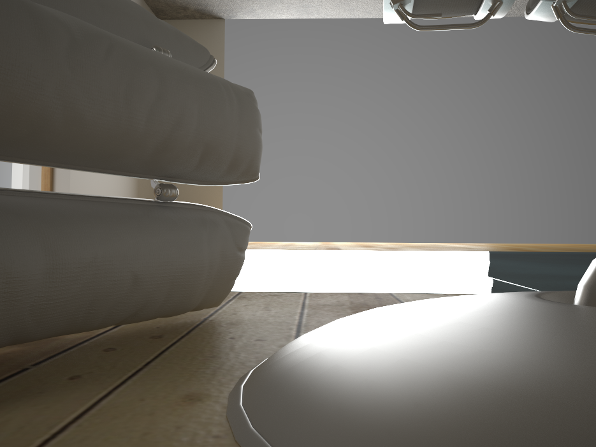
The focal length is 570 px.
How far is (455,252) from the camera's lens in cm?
325

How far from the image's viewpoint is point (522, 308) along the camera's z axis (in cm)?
37

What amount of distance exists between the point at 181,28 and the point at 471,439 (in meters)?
6.50

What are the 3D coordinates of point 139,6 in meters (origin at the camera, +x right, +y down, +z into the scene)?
(-0.19, -0.26, 0.67)

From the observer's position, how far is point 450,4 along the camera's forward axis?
0.59m

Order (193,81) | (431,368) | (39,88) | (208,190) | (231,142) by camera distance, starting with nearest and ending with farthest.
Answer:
(431,368), (39,88), (193,81), (231,142), (208,190)

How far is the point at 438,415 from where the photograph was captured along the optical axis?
248 mm

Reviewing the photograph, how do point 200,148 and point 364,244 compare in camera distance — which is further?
point 364,244

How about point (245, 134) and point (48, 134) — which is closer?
point (48, 134)

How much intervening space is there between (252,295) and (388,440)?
764 millimetres

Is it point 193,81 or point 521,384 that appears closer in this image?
point 521,384

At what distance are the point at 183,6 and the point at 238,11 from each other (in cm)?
57

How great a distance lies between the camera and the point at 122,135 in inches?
19.7

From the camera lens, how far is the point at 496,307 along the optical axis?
1.26ft

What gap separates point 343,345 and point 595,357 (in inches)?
5.6

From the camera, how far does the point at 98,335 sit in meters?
0.61

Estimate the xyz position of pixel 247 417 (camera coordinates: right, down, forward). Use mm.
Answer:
(-29, 110, 326)

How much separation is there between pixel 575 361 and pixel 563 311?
9cm

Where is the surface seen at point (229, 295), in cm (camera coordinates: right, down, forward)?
(-12, 13, 100)

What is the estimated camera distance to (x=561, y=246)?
4.83m

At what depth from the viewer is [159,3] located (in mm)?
5736

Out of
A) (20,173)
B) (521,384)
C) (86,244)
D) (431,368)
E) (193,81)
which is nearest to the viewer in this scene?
(521,384)

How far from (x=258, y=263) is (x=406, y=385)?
1.71m
